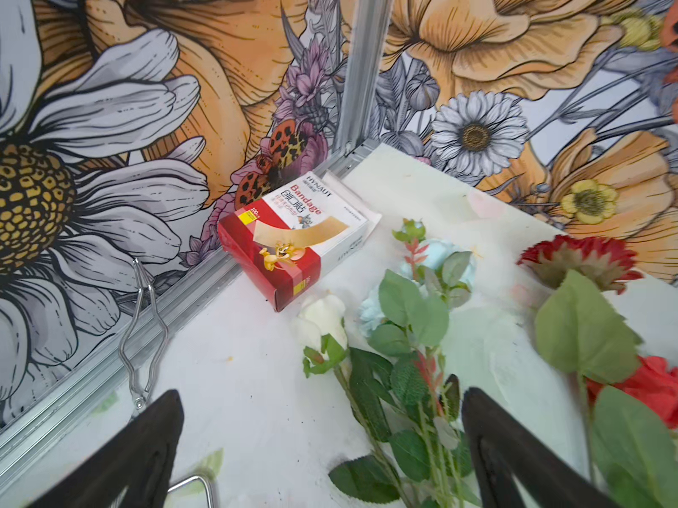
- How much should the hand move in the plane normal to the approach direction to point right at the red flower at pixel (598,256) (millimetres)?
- Right: 276mm; down: 51mm
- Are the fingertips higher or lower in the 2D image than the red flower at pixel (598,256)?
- Lower
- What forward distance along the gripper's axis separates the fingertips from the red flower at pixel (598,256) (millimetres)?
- 190mm
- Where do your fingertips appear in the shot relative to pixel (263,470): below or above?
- Above
